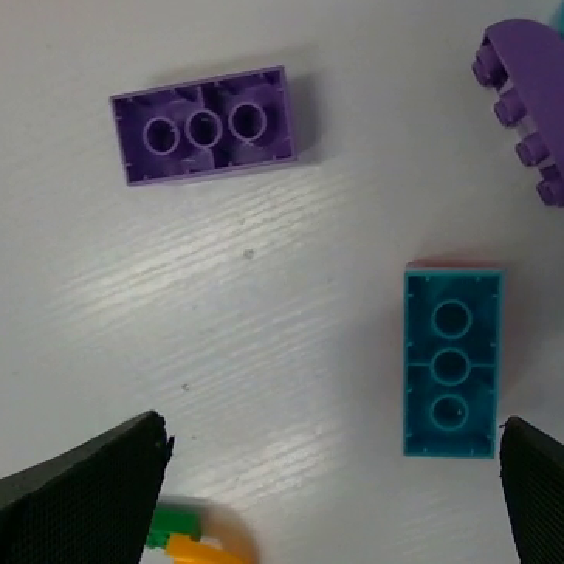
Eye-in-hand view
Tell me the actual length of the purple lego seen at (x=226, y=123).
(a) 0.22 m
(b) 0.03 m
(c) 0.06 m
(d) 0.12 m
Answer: c
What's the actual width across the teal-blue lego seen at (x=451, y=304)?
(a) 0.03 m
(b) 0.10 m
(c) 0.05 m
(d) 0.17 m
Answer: a
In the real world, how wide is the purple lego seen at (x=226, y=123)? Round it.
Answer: 0.03 m.
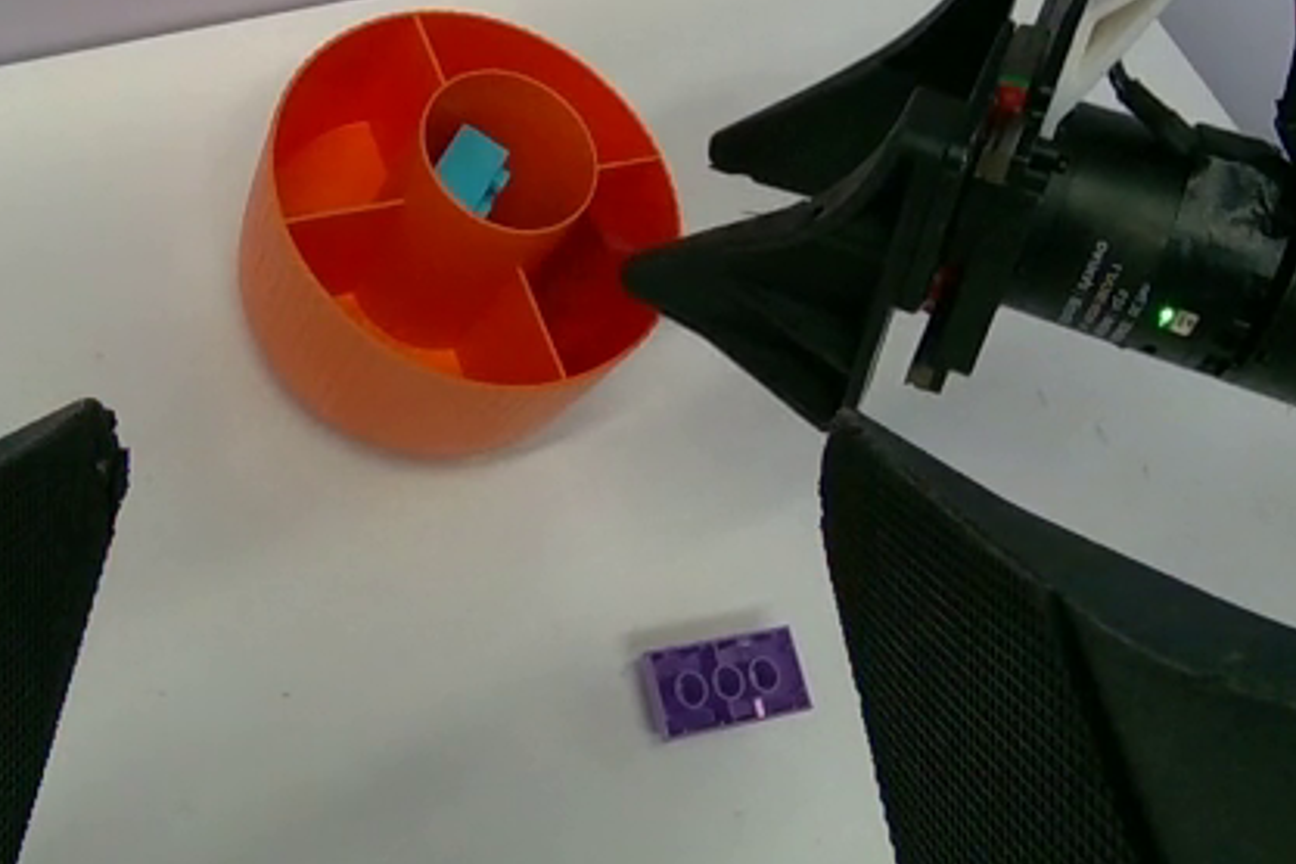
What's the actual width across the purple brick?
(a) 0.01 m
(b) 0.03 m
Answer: b
